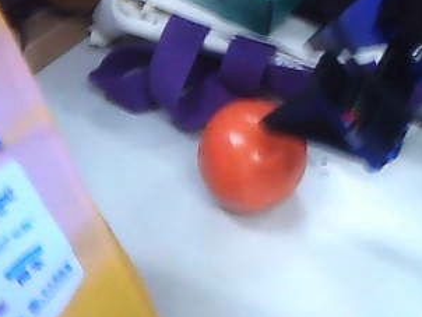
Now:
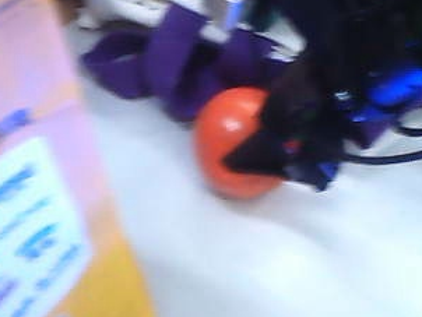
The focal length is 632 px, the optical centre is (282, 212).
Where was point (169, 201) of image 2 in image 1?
[177, 213]
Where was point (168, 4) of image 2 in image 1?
[169, 17]
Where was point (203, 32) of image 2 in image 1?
[205, 43]
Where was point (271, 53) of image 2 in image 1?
[275, 60]
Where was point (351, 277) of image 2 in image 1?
[361, 281]
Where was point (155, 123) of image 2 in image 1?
[164, 135]
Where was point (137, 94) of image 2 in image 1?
[145, 107]
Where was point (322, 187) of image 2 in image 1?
moved
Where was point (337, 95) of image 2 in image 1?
moved
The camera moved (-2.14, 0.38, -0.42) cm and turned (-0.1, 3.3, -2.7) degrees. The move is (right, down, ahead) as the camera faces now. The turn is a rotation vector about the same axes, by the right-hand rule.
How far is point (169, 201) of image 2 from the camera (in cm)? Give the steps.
Same point in image 1: (177, 213)
Lens distortion: small
With the camera's turn undone = (177, 213) rotated by (0.1, -3.3, 2.7) degrees = (139, 206)
Disparity in x = 139 - 169 = -30 px
Pixels from centre = 139 - 282 = -143 px
Depth = (focal length * move right - pixels from centre * move ahead) / disparity = (632 * (-2.14) - (-143) * (-0.42)) / (-30) = (-1352.48 - 60.06) / (-30) = -1412.54 / (-30) = 47.1 cm
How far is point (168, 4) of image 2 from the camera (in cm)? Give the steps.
Same point in image 1: (169, 17)
Lens distortion: small
With the camera's turn undone = (169, 17) rotated by (0.1, -3.3, 2.7) degrees = (140, 7)
Disparity in x = 140 - 168 = -28 px
Pixels from centre = 140 - 282 = -142 px
Depth = (focal length * move right - pixels from centre * move ahead) / disparity = (632 * (-2.14) - (-142) * (-0.42)) / (-28) = (-1352.48 - 59.64) / (-28) = -1412.12 / (-28) = 50.4 cm
